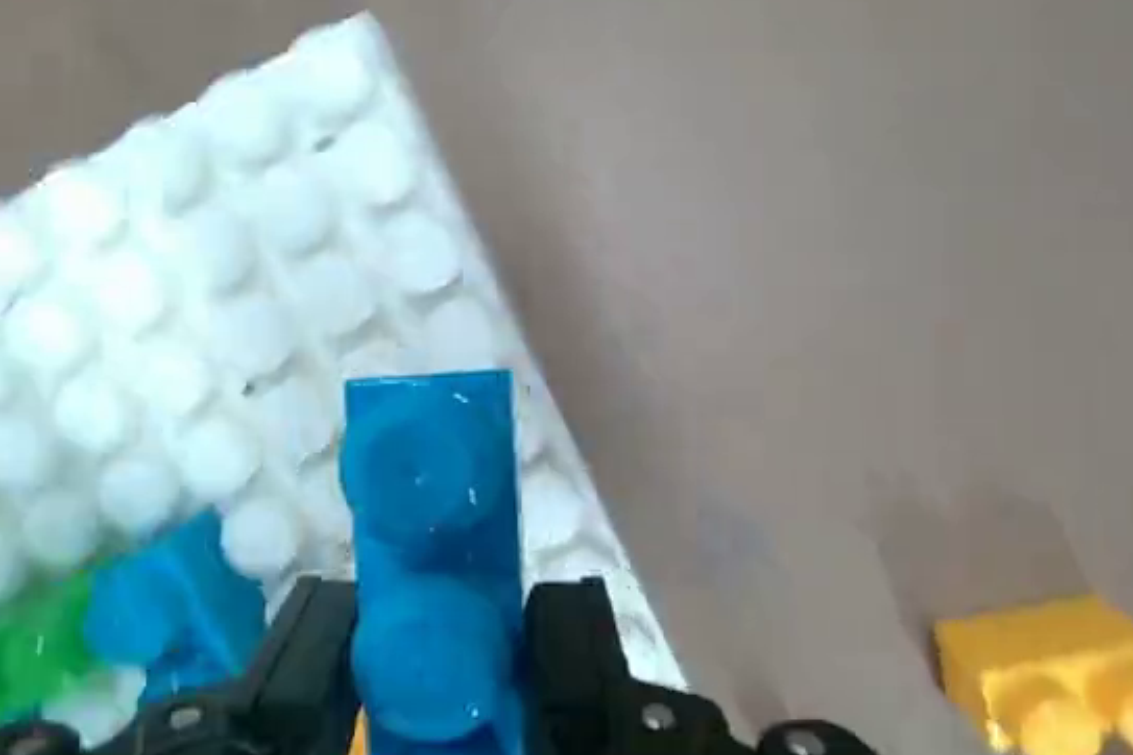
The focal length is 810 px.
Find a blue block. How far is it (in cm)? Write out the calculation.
Position in the image: (174, 612)
Edge pixels: (102, 660), (245, 577)
Span in the image = √((245 − 102)² + (660 − 577)²) = 165 px
Physical span ≈ 5.1 cm
Depth = focal length × physical span / span in the image = 810 × 5.1 / 165 = 25.0 cm
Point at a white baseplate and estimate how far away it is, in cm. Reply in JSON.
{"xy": [124, 351], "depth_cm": 27.8}
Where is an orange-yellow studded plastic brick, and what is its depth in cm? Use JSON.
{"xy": [1065, 674], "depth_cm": 27.5}
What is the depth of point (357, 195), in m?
0.260
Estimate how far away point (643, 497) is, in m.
0.308
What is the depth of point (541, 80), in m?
0.284
